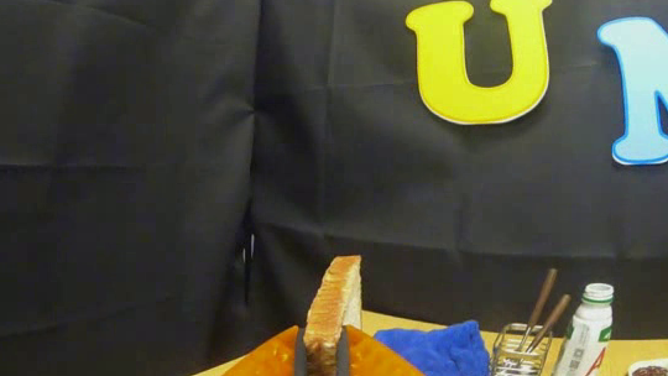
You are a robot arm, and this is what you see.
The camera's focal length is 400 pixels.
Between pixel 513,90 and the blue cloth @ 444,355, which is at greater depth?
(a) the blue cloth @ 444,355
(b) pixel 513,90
b
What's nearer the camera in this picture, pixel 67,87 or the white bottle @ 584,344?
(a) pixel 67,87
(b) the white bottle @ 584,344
b
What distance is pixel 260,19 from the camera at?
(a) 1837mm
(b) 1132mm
b
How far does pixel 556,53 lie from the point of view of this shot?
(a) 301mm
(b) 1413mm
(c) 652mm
c
